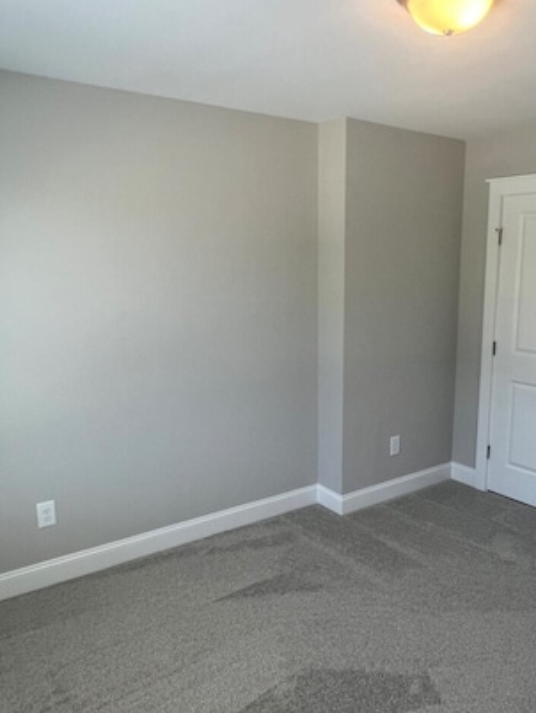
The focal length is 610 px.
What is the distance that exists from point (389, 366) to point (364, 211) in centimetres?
97

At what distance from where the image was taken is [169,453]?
3391mm

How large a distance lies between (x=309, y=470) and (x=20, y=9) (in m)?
2.82

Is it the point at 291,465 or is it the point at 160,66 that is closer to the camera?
the point at 160,66

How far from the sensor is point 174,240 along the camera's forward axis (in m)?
3.24

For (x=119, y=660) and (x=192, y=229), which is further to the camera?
(x=192, y=229)

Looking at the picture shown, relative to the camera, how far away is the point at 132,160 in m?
3.07

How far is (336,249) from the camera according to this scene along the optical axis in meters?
3.60

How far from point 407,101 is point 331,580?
2434 mm

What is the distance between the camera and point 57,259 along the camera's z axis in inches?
116

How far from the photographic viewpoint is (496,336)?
3.91 meters

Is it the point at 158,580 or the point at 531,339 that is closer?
the point at 158,580

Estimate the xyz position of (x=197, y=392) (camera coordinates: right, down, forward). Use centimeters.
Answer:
(-36, 20, 343)

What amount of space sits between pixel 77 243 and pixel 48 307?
33 cm

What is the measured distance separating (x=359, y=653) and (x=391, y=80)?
245cm

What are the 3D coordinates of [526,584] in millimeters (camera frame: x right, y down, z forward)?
(1286, 1127, 2892)

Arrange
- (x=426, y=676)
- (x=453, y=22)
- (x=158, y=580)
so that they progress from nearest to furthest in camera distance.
(x=453, y=22), (x=426, y=676), (x=158, y=580)

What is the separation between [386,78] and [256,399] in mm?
1858

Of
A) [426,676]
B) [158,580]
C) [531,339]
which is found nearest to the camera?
[426,676]

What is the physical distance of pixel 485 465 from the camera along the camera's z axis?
405 centimetres

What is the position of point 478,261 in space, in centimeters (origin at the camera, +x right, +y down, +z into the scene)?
(142, -63, 397)

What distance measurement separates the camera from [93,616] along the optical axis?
9.23 feet

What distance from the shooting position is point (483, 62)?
2.41 m
